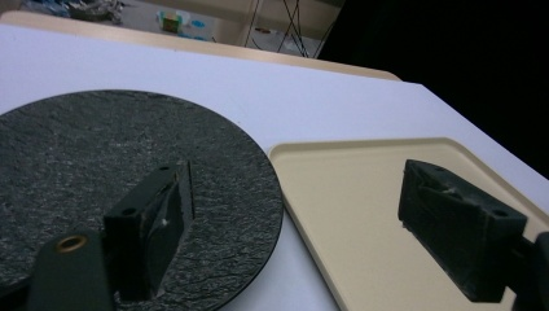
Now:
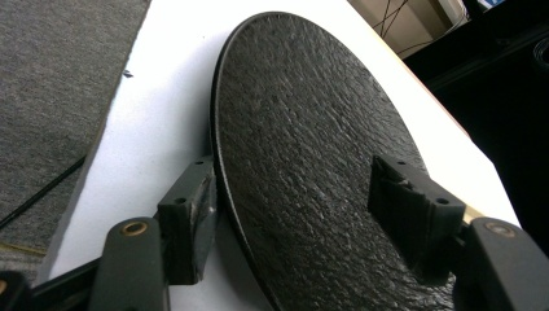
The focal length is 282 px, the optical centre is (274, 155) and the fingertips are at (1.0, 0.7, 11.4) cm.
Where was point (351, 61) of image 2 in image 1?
[141, 96]
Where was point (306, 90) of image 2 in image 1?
[83, 143]
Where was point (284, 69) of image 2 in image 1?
[46, 140]
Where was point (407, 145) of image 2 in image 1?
[229, 131]
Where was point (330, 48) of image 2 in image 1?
[111, 96]
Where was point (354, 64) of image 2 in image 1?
[144, 97]
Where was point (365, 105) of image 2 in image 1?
[170, 121]
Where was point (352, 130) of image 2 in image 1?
[157, 146]
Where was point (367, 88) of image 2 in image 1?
[168, 108]
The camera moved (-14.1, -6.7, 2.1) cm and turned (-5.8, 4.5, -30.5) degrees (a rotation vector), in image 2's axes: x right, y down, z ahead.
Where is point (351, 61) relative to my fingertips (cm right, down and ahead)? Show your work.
Same point in image 1: (141, 96)
Lens distortion: small
Corrected for the turn = (141, 96) rotated by (5.8, -4.5, 30.5) degrees = (169, -7)
Shift in x = 169 - 351 = -182 px
Pixels from centre = 169 - 274 = -105 px
Depth = (focal length · move right - pixels from centre · move ahead) / shift = (282 · (-14.1) - (-105) · 2.1) / (-182) = (-3976.2 - (-220.5)) / (-182) = -3755.7 / (-182) = 20.6 cm
Right of the camera = (x - centre x) · depth / focal length = (351 - 274) · 20.6 / 282 = 5.6 cm
Down from the camera = (y - centre y) · depth / focal length = (61 - 155) · 20.6 / 282 = -6.9 cm
From the fingertips = (right, down, depth) - fingertips = (5.6, -6.9, 20.6) - (1.0, 0.7, 11.4) = (4.6, -7.6, 9.2) cm
Would closing now pinch that exact spot? no
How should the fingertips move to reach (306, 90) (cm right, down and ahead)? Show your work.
Same point in image 1: (83, 143)
Lens distortion: small
Corrected for the turn = (83, 143) rotated by (5.8, -4.5, 30.5) degrees = (88, 4)
Shift in x = 88 - 306 = -218 px
Pixels from centre = 88 - 274 = -186 px
Depth = (focal length · move right - pixels from centre · move ahead) / shift = (282 · (-14.1) - (-186) · 2.1) / (-218) = (-3976.2 - (-390.6)) / (-218) = -3585.6 / (-218) = 16.4 cm
Right of the camera = (x - centre x) · depth / focal length = (306 - 274) · 16.4 / 282 = 1.9 cm
Down from the camera = (y - centre y) · depth / focal length = (90 - 155) · 16.4 / 282 = -3.8 cm
From the fingertips = (right, down, depth) - fingertips = (1.9, -3.8, 16.4) - (1.0, 0.7, 11.4) = (0.9, -4.5, 5.0) cm
Would closing now pinch that exact spot? no
